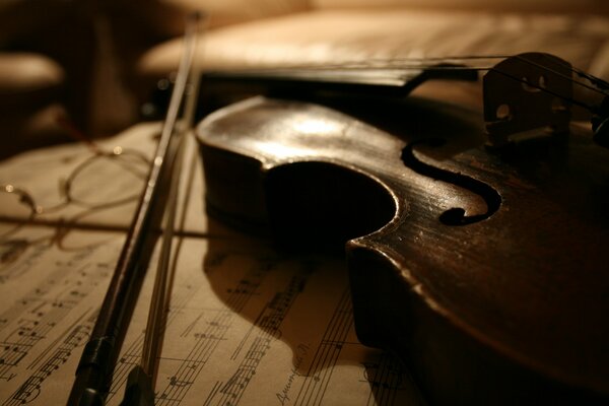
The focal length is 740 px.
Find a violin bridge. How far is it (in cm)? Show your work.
Pixel: (527, 98)
Edges: (488, 134), (567, 62)
Size in pixels = √((567 - 488)² + (134 - 62)²) = 107 px
Physical size ≈ 4.5 cm
Depth = focal length · physical size / size in pixels = 740 · 4.5 / 107 = 31.1 cm
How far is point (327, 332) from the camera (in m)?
0.300
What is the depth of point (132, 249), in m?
0.327
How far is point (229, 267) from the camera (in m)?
0.353
